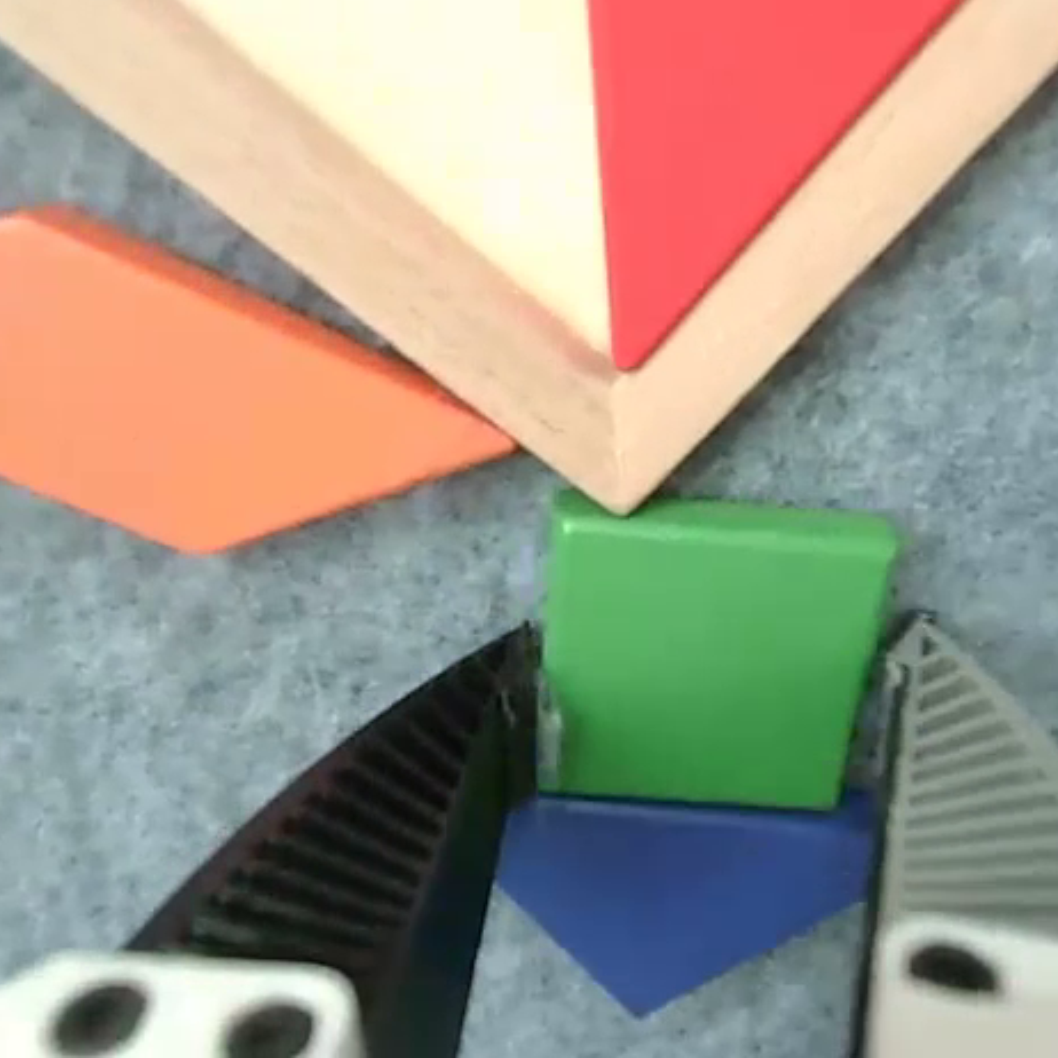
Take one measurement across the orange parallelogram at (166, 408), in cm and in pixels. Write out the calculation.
True size ≈ 2.6 cm
Endpoints: (119, 524), (220, 278)
Size in the image = √((220 - 119)² + (524 - 278)²) = 266 px
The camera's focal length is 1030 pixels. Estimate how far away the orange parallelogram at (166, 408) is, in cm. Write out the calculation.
Distance from the camera = focal length · true size / size in the image = 1030 · 2.6 / 266 = 10.1 cm
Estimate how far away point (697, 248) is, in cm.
9.0
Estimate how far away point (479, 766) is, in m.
0.104
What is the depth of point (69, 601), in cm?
11.7
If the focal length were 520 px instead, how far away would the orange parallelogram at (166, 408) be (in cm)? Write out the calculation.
Distance from the camera = focal length · true size / size in the image = 520 · 2.6 / 266 = 5.1 cm
